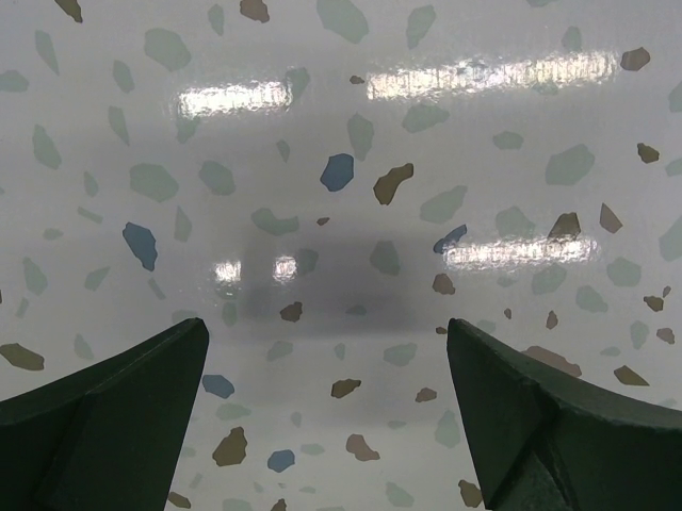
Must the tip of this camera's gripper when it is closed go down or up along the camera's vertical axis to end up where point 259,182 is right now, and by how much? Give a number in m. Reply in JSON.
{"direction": "up", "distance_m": 0.055}

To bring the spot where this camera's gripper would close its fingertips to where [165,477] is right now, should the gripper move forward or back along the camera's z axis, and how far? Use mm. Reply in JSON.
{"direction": "back", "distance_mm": 34}

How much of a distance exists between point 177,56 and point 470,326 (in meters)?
0.143

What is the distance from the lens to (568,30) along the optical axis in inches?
5.85

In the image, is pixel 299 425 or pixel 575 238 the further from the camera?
pixel 299 425

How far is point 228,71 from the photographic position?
0.509 feet

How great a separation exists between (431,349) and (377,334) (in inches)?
0.99

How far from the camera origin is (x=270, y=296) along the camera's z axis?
0.595 ft

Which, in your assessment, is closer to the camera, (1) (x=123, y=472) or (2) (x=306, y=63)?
(1) (x=123, y=472)

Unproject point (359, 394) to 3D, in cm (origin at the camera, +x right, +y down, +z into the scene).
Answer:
(0.5, 6.4, 19.5)

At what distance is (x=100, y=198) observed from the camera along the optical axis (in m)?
0.170

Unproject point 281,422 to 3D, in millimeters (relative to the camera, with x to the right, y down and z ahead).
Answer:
(-32, 79, 200)

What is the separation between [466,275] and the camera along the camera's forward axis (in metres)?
0.177

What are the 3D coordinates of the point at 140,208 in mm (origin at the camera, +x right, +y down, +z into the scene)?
(-86, -21, 171)

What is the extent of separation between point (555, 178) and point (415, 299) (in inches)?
2.95

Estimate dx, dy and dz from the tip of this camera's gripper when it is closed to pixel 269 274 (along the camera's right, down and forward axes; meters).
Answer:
(-0.026, -0.018, 0.030)

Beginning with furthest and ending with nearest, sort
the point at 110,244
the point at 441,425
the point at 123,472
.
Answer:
the point at 441,425 → the point at 110,244 → the point at 123,472

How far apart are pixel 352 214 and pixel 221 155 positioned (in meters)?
0.057

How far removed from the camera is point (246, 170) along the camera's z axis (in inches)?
6.52

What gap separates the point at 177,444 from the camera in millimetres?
122

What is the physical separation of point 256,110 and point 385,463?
17.5 centimetres

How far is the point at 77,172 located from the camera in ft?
0.548

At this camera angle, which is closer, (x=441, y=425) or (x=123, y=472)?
(x=123, y=472)

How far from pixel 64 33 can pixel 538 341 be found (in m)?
0.228

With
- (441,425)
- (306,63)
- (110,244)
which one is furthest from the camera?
(441,425)

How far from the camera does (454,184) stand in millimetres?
166

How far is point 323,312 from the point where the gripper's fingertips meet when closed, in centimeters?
3.5
